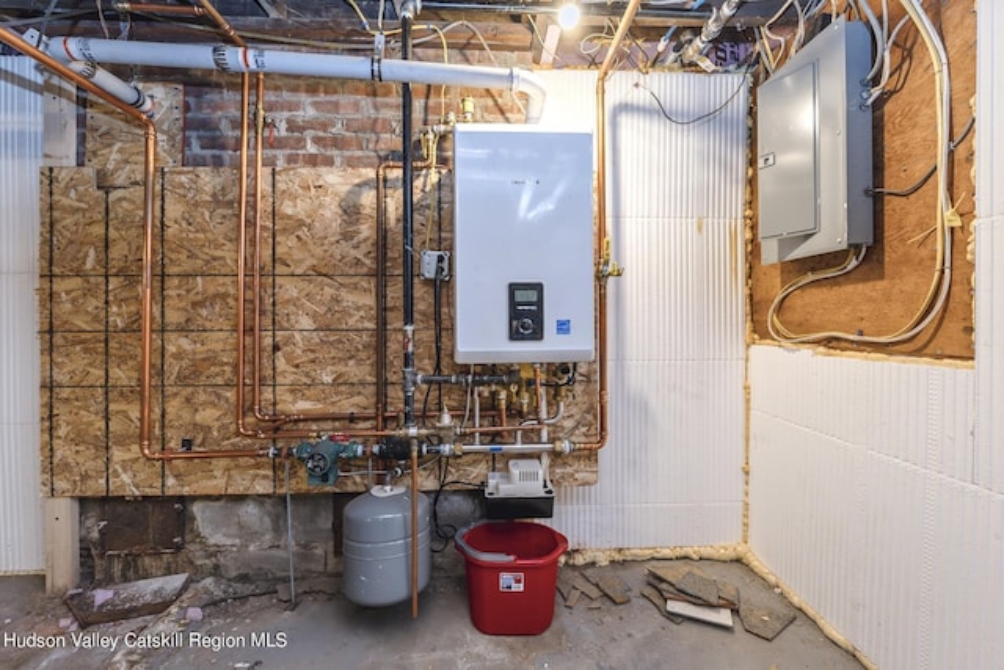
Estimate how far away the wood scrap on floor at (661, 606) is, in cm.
156.8
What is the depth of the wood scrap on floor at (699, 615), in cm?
150.8
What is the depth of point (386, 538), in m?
1.374
